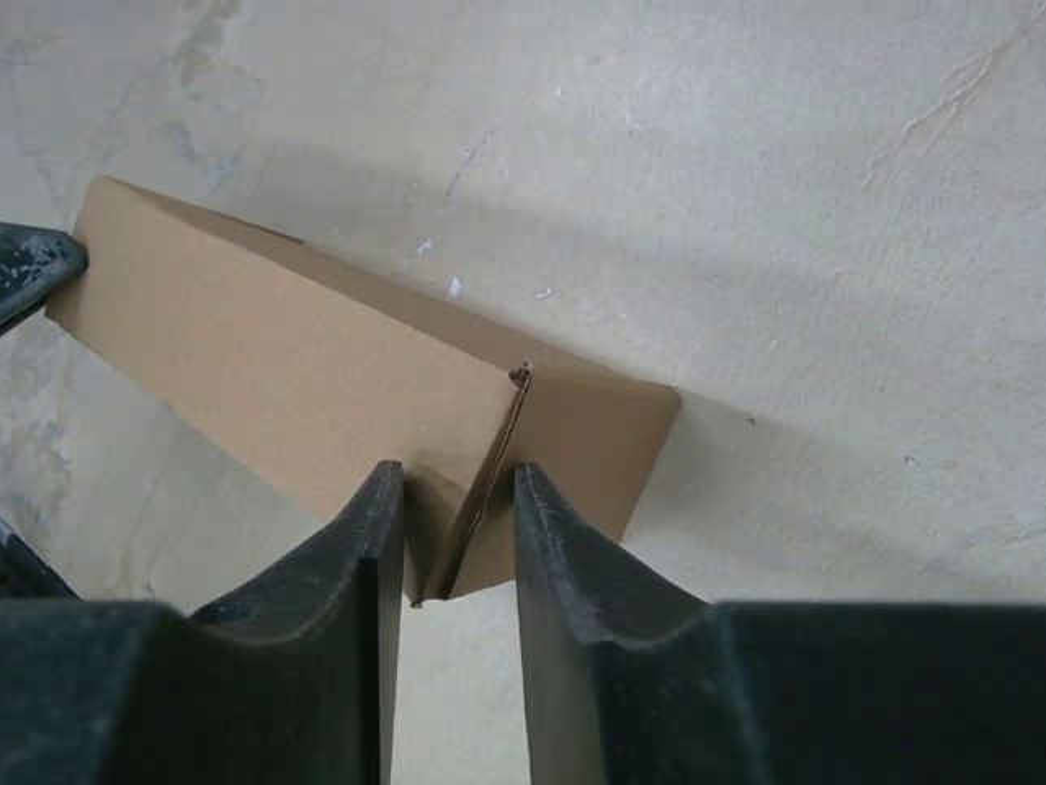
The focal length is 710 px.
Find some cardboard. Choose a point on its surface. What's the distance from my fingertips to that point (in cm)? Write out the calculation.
Where the fingertips would meet: pixel (461, 476), depth ≈ 15.0 cm
Cardboard: pixel (327, 368), depth ≈ 16.2 cm
Ahead = object depth − fingertip depth = 16.2 − 15.0 = 1.2 cm
Right of the fingertips ≈ -3.1 cm
Down from the fingertips ≈ -2.3 cm
Distance = √(ahead² + right² + down²) = √(1.2² + (-3.1)² + (-2.3)²) = 4.0 cm
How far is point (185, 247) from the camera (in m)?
0.20
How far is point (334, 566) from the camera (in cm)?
9.0
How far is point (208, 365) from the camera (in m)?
0.19
